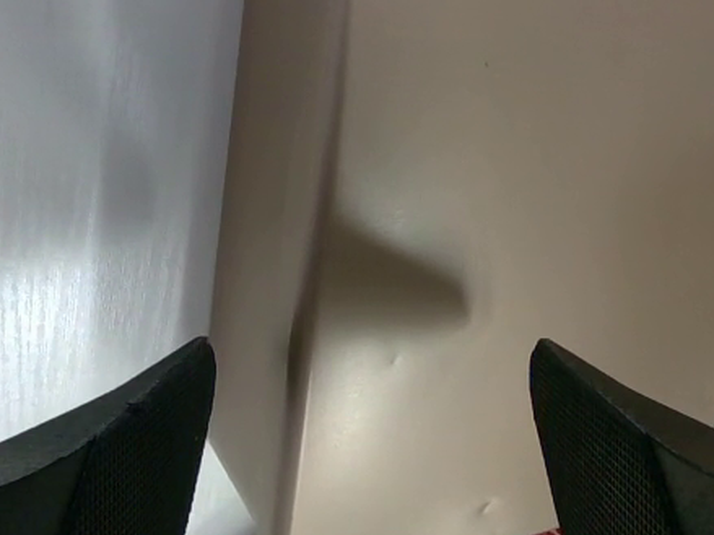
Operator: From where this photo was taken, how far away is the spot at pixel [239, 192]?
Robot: 175 mm
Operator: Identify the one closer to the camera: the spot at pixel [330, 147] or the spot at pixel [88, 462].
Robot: the spot at pixel [88, 462]
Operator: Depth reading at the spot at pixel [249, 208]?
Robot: 167 mm
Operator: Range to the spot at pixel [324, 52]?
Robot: 126 mm
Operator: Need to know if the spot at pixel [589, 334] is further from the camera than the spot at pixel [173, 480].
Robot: yes
